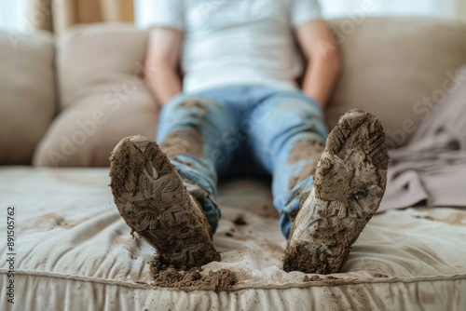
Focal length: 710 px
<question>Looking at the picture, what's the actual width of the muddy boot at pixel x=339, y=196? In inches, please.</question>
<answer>About 4.6 inches across.</answer>
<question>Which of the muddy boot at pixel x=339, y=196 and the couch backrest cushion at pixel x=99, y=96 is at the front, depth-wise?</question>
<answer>The muddy boot is the nearer one.</answer>
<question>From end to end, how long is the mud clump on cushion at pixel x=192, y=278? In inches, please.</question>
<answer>It comes to about 6.0 inches.</answer>
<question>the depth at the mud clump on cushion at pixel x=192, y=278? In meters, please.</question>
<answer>About 1.259 meters from the camera.</answer>
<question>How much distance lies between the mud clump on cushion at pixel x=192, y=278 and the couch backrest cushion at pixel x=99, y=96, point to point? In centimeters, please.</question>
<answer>About 111.6 centimeters.</answer>
